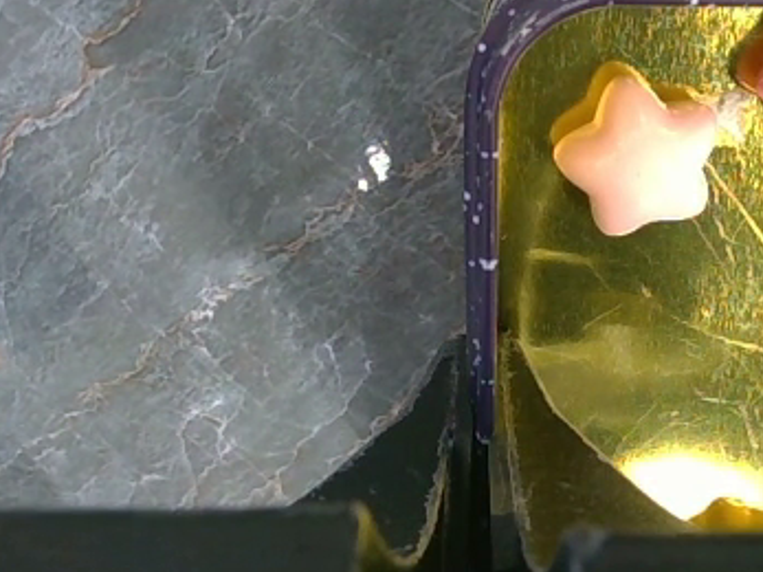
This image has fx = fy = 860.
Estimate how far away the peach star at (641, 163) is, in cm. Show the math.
Physical size ≈ 2.4 cm
Endpoints: (575, 130), (707, 196)
Size in the image = √((707 - 575)² + (196 - 130)²) = 148 px
Depth = focal length × physical size / size in the image = 860 × 2.4 / 148 = 13.9 cm
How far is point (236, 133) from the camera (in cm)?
15.9
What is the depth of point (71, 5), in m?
0.15
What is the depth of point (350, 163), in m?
0.16
